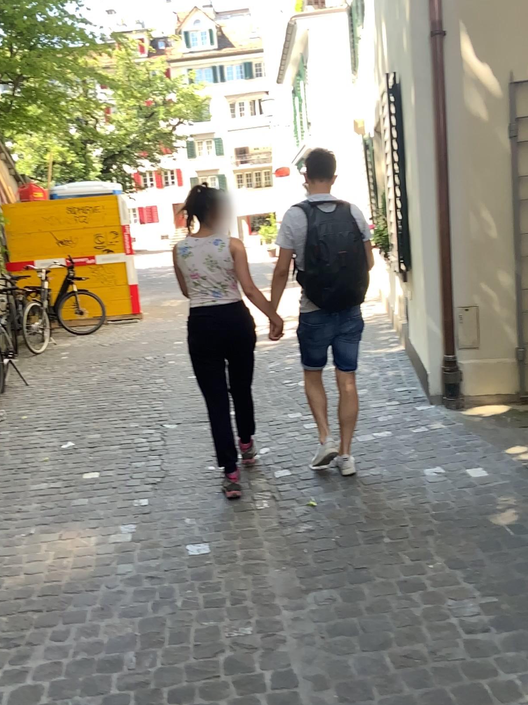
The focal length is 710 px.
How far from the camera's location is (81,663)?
2.40 m

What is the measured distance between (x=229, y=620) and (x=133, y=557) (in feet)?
2.32

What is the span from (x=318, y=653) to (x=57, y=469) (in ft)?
8.24

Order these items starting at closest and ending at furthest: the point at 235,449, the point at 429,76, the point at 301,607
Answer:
the point at 301,607 → the point at 235,449 → the point at 429,76

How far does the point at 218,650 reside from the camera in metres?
2.43

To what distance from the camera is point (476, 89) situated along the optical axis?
14.9 ft

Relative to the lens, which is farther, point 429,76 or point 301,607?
point 429,76

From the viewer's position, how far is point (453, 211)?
472 centimetres

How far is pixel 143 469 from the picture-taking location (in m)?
4.34

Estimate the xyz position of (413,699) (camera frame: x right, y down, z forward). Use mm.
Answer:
(443, 1026, 2115)

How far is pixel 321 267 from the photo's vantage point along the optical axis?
352 centimetres

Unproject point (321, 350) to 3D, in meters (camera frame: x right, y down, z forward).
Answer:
(0.31, -0.01, 3.77)

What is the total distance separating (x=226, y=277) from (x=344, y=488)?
50.8 inches

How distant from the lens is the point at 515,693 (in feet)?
6.92

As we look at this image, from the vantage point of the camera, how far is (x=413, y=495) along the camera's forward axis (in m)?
3.58

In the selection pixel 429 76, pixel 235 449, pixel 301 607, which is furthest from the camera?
pixel 429 76

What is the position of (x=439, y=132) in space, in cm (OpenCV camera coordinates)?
(115, -144, 459)

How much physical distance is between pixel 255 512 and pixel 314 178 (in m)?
1.71

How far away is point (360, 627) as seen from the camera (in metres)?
2.50

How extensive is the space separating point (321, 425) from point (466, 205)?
1874mm

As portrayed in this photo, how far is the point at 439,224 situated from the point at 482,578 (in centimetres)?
265

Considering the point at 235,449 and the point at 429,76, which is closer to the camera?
the point at 235,449
